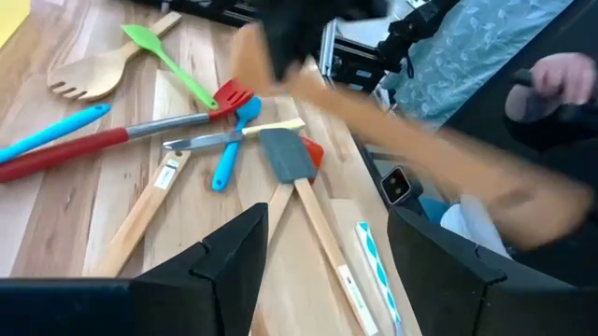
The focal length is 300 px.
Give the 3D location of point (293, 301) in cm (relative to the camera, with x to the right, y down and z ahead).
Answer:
(-0.7, 12.9, 30.0)

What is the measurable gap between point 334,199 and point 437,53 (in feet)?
8.353

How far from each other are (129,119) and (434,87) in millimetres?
2579

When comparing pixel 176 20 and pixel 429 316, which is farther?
pixel 176 20

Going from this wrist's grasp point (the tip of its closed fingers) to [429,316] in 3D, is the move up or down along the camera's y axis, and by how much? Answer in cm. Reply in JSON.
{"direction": "down", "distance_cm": 1.9}

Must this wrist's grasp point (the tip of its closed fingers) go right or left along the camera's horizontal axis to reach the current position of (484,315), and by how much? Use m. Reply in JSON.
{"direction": "right", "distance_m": 0.026}

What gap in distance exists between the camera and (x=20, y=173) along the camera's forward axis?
26.4cm

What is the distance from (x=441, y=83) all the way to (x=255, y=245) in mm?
2701

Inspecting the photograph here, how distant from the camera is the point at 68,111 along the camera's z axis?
33.8 cm

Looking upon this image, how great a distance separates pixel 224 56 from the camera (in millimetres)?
545

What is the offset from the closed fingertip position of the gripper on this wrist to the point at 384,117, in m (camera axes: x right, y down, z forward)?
(0.051, -0.059, 0.114)

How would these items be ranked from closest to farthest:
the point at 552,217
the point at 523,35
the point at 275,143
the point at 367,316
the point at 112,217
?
the point at 552,217
the point at 112,217
the point at 367,316
the point at 275,143
the point at 523,35

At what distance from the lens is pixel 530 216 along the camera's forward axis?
200 mm

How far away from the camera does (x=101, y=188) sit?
0.971ft

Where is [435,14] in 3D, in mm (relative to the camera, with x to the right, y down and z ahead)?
(330, -384, 734)

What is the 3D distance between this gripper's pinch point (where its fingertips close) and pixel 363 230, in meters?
0.293

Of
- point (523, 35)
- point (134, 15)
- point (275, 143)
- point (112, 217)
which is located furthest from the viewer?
point (523, 35)

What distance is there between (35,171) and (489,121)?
2303mm

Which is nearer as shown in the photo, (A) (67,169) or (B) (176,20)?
(A) (67,169)

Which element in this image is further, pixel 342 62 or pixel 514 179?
pixel 342 62

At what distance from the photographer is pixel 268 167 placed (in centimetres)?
40.5

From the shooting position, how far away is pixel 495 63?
2.011m

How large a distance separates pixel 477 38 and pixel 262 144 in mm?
2345

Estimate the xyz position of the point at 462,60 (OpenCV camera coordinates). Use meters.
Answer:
(1.207, -0.829, 2.242)

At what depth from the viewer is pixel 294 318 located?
0.947 feet

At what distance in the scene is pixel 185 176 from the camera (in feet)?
1.127

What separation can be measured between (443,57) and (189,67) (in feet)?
8.119
